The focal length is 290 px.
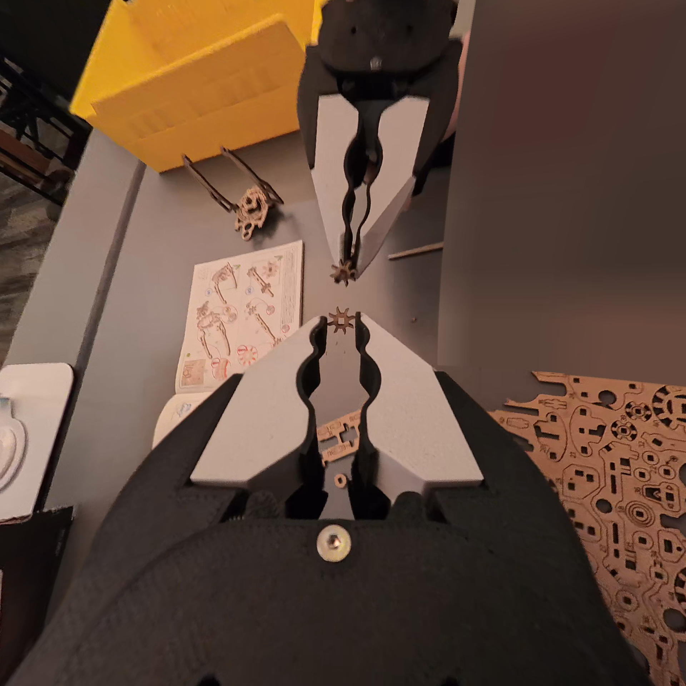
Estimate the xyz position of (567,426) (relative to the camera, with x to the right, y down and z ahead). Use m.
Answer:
(0.148, 0.055, 0.190)

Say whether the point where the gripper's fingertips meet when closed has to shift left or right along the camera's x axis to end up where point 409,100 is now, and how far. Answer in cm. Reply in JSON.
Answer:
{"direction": "right", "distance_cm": 3.7}

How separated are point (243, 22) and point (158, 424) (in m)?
0.547

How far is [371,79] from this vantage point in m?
0.165

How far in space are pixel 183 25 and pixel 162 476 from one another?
623 mm

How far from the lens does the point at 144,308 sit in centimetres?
35.4

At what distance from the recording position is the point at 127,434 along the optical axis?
306 millimetres

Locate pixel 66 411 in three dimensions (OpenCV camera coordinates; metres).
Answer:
(-0.333, 0.083, 0.347)

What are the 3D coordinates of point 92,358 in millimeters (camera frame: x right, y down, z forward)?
(-311, 20, 357)

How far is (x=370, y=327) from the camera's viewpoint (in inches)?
4.69

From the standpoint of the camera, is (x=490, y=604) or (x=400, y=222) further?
(x=400, y=222)

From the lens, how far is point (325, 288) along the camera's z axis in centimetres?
28.2

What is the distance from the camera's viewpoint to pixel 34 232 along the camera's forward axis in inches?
78.72

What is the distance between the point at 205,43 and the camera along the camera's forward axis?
1.404 ft

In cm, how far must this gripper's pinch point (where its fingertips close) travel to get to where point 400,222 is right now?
16.9

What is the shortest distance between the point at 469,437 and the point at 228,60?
39.3cm

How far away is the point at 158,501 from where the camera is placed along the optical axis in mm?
60

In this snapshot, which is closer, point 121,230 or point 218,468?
point 218,468

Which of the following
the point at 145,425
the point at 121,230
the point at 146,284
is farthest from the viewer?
the point at 121,230

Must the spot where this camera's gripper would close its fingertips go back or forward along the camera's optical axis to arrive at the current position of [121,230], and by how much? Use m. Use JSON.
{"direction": "forward", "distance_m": 0.265}

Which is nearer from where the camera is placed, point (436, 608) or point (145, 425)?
point (436, 608)

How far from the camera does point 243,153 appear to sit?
380 millimetres

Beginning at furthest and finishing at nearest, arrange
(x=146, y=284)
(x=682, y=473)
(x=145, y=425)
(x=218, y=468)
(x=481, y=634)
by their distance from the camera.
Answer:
1. (x=146, y=284)
2. (x=145, y=425)
3. (x=682, y=473)
4. (x=218, y=468)
5. (x=481, y=634)

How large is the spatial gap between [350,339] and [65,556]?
0.356 meters

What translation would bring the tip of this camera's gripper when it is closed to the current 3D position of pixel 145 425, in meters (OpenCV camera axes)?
(-0.206, 0.101, 0.149)

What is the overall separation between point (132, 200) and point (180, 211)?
113 millimetres

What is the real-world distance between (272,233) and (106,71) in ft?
1.065
